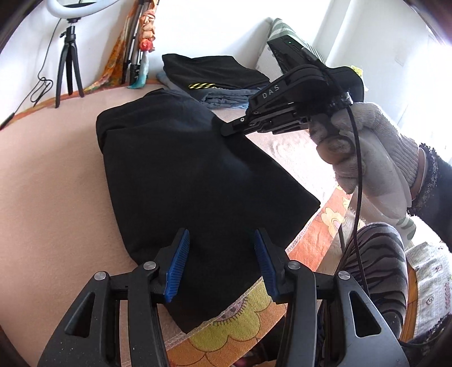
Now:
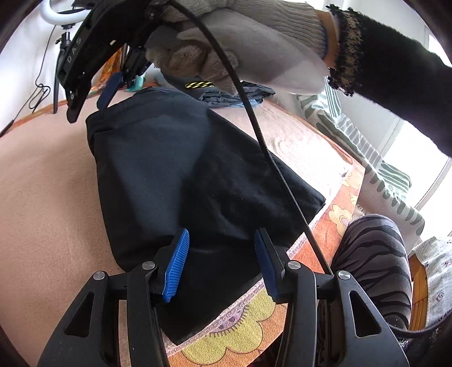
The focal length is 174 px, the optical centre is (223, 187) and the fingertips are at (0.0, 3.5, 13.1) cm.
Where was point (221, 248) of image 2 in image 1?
[222, 246]
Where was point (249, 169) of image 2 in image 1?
[249, 171]
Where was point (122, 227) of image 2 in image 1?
[134, 224]
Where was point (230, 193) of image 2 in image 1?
[231, 194]
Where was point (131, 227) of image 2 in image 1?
[141, 224]
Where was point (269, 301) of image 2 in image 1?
[266, 294]
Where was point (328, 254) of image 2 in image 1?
[320, 253]
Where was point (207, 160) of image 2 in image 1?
[210, 162]
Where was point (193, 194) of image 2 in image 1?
[196, 194]
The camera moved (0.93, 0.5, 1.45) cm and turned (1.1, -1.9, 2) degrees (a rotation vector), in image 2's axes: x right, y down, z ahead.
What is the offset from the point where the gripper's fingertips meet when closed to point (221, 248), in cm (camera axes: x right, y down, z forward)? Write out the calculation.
In image 1: (222, 246)
Lens distortion: small
With the camera's turn undone = (222, 246) rotated by (-1.1, 1.9, -2) degrees = (230, 250)
Shift in x = 230 - 221 = 9 px, too small to triangulate
Estimated depth ≈ 12.4 cm
Right of the camera ≈ -0.1 cm
Down from the camera ≈ 4.5 cm
From the fingertips = (right, down, depth) - fingertips = (-0.1, 4.5, 12.4) - (0.0, 3.5, 13.1) = (-0.1, 1.0, -0.7) cm
If I closed now, would that point be between the fingertips? yes
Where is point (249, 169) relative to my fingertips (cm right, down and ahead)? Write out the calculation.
In image 1: (249, 171)
Lens distortion: small
With the camera's turn undone = (249, 171) rotated by (-1.1, 1.9, -2) degrees = (254, 173)
Shift in x = 254 - 249 = 5 px, too small to triangulate
Estimated depth ≈ 17.4 cm
Right of the camera = (x - centre x) × depth / focal length = (249 - 223) × 17.4 / 174 = 2.6 cm
Down from the camera = (y - centre y) × depth / focal length = (169 - 187) × 17.4 / 174 = -1.8 cm
From the fingertips = (right, down, depth) - fingertips = (2.6, -1.8, 17.4) - (0.0, 3.5, 13.1) = (2.6, -5.3, 4.3) cm
If I closed now, would that point be between the fingertips? no
